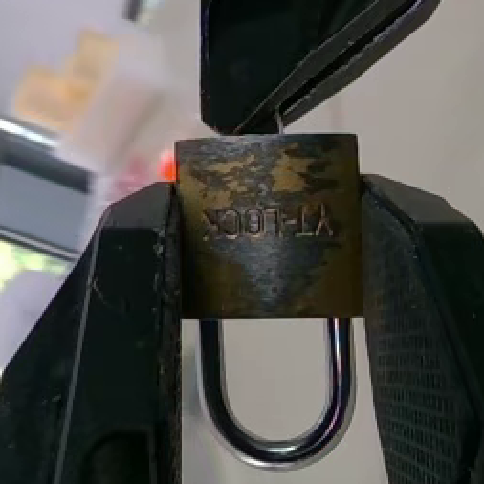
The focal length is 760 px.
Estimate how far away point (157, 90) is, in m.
0.662
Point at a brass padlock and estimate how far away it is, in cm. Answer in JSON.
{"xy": [268, 199], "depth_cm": 9.5}
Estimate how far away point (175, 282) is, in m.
0.085
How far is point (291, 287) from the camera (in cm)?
9.5
